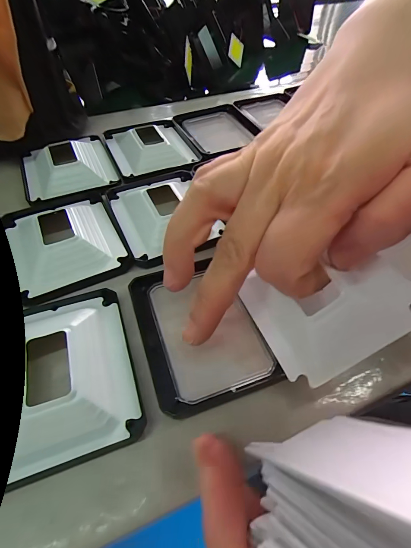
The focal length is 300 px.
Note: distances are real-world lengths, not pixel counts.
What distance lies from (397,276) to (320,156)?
6.2cm

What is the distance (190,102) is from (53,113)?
14.9 cm

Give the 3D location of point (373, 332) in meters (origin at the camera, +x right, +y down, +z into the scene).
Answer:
(0.068, 0.024, 0.123)

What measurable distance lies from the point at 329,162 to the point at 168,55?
353 millimetres

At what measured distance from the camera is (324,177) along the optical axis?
0.366 ft

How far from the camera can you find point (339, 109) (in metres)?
0.121

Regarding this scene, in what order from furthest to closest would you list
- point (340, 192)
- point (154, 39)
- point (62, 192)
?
point (154, 39), point (62, 192), point (340, 192)

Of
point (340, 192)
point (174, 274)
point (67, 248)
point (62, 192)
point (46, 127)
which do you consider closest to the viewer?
point (340, 192)

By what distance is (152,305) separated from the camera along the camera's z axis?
172mm

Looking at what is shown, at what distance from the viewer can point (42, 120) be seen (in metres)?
0.258

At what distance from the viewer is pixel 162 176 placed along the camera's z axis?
240mm

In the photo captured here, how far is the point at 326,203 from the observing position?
0.364 ft

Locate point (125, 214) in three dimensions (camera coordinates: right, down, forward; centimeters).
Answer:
(-5.7, -4.2, 21.6)

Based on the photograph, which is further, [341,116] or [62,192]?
[62,192]

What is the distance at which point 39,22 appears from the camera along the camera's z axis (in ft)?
0.740

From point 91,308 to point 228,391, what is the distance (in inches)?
3.31

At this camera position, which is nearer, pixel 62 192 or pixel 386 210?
pixel 386 210

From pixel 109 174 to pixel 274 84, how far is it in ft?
1.454

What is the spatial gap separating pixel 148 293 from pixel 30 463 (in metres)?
0.092

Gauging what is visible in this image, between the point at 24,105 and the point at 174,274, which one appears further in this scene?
the point at 24,105

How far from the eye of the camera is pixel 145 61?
37.0cm

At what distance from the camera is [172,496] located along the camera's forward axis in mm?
119

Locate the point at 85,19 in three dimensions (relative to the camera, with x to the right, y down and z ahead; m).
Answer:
(-0.135, -0.287, 0.343)
